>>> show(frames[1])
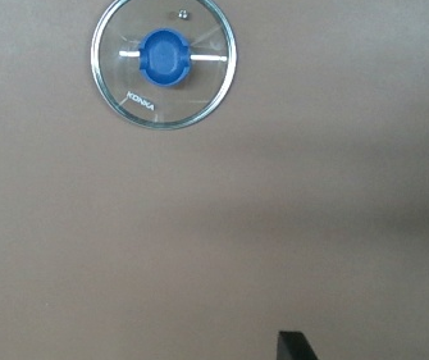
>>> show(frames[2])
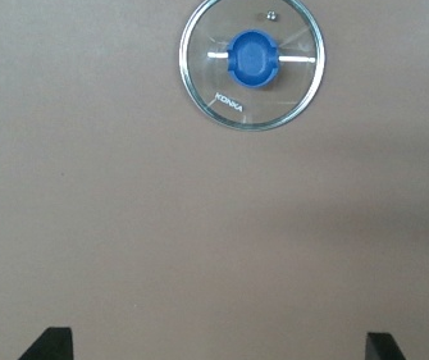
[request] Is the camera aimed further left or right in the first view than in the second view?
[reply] Right.
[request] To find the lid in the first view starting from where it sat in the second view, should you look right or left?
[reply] Left.
